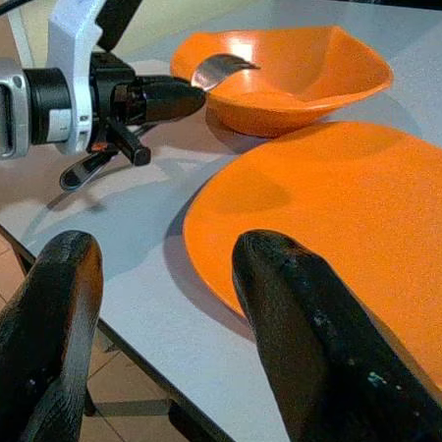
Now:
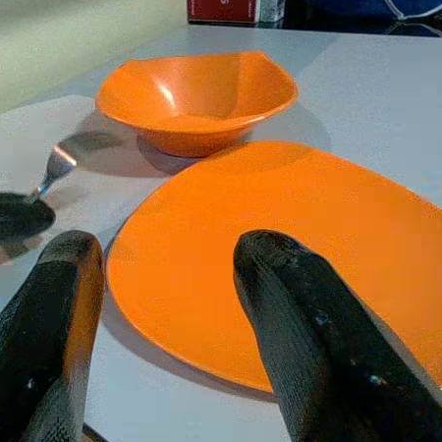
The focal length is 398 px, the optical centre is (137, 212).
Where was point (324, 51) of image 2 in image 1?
[430, 29]
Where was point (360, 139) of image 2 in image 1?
out of view
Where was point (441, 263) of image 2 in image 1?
out of view
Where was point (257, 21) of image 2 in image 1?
out of view
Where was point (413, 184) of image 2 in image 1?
out of view
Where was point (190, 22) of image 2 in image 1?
out of view
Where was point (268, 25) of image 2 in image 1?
out of view
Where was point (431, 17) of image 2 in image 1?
out of view
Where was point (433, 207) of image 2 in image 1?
out of view
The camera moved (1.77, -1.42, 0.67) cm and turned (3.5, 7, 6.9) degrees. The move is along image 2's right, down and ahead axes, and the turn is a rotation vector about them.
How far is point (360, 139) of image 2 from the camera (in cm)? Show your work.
Same point in image 1: out of view, so can't triangulate
Depth by eye ≈ 35.9 cm
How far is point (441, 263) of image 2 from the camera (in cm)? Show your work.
Same point in image 1: out of view, so can't triangulate
Depth by eye ≈ 22.4 cm
